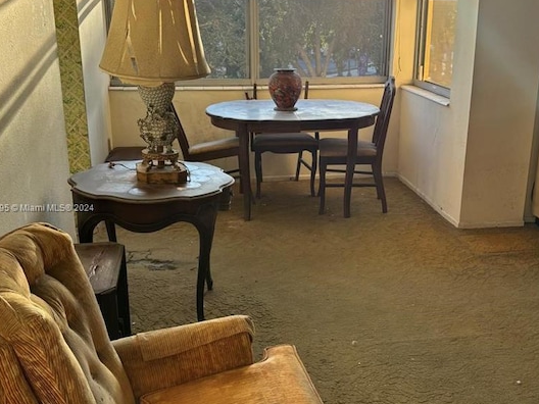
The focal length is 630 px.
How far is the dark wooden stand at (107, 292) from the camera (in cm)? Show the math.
Endpoints: (92, 242), (129, 336)
Actual span ~ 38.9 cm
Span in the image = sqrt((129 - 92)**2 + (336 - 242)**2) = 101 px
Depth = focal length * actual span / span in the image = 630 * 38.9 / 101 = 242.6 cm
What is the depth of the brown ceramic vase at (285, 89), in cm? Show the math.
Endpoints: (289, 67), (288, 111)
Actual span ~ 32.4 cm
Span in the image = sqrt((289 - 288)**2 + (111 - 67)**2) = 44 px
Depth = focal length * actual span / span in the image = 630 * 32.4 / 44 = 463.9 cm
